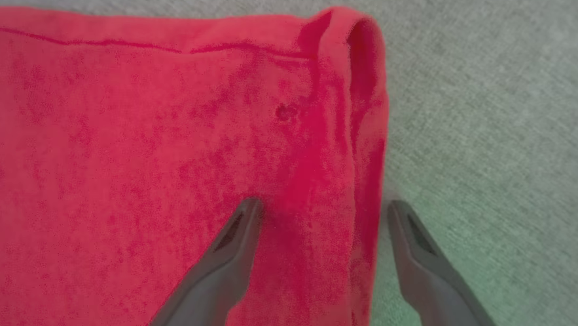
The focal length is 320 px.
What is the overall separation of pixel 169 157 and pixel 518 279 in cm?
11.7

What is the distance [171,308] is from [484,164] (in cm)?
9.6

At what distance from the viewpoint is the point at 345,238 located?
3.79 inches

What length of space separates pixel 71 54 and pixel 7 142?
36 millimetres

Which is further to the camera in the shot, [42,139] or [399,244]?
[42,139]

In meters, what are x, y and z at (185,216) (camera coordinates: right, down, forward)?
(-0.032, 0.017, 0.106)

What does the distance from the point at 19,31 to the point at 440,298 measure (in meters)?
0.146

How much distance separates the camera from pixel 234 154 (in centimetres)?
10.4

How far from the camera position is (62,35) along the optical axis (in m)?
0.107

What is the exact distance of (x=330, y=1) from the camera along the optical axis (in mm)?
103

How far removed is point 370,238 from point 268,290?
0.036m

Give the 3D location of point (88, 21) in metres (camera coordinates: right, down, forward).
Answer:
(-0.065, -0.046, 0.107)

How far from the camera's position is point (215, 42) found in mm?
101

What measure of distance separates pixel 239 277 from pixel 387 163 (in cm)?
5.4

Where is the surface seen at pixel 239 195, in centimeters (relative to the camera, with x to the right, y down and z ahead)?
(-1.6, 1.0, 10.4)

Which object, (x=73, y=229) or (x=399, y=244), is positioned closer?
(x=399, y=244)

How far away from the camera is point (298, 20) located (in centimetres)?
10.1

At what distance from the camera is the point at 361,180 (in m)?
0.099

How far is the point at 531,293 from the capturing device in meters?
0.097

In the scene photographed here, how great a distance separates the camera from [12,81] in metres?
0.110
